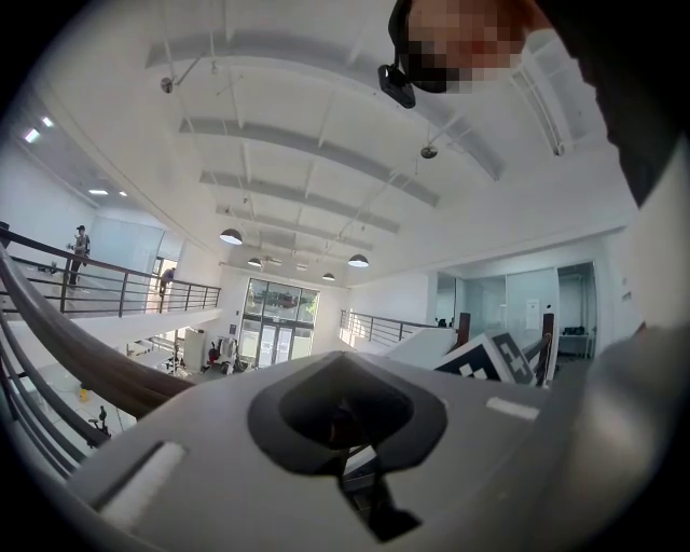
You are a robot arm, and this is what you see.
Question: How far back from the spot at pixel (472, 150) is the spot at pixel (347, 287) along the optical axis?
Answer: 15.2 ft.

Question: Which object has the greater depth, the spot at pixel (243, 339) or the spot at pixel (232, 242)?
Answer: The spot at pixel (243, 339).

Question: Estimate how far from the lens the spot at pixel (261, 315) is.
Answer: 17.7 ft.

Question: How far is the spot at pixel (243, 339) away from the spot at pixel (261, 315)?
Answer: 3.6 ft.

